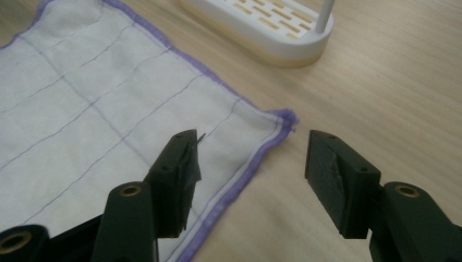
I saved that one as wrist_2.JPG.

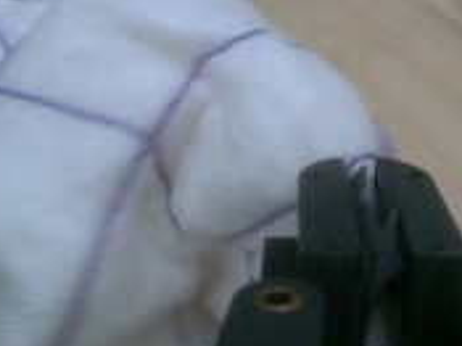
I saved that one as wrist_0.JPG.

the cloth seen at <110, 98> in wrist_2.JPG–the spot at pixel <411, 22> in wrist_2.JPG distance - 281 millimetres
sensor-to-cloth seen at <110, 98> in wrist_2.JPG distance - 190 millimetres
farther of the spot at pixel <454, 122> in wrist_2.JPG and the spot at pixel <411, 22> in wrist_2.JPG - the spot at pixel <411, 22> in wrist_2.JPG
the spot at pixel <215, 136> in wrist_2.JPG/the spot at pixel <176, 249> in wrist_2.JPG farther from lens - the spot at pixel <215, 136> in wrist_2.JPG
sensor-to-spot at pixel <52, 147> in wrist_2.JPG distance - 171 millimetres
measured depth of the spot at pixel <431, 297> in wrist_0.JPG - 73 millimetres
